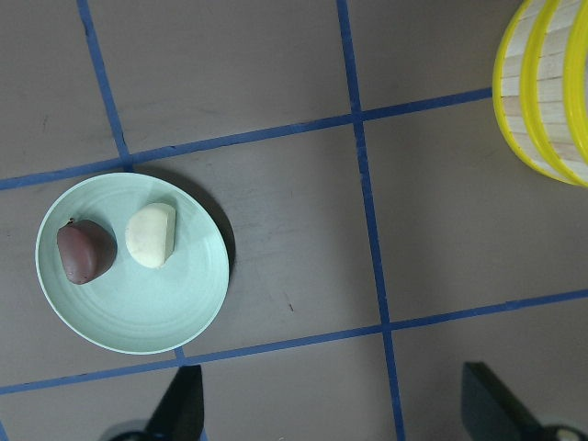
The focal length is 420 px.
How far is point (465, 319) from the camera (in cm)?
48.3
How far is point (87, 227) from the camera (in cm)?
42.8
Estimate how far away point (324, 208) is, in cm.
45.0
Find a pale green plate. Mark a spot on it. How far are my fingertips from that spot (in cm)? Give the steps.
Where the fingertips would meet: pixel (329, 374), depth ≈ 16.0 cm
Pale green plate: pixel (135, 310), depth ≈ 47.3 cm
Forward = object depth - fingertip depth = 47.3 - 16.0 = 31.3 cm
Right of the fingertips ≈ -19.3 cm
Down from the fingertips ≈ 4.2 cm
Distance = √(forward² + right² + down²) = √(31.3² + (-19.3)² + 4.2²) = 37.0 cm
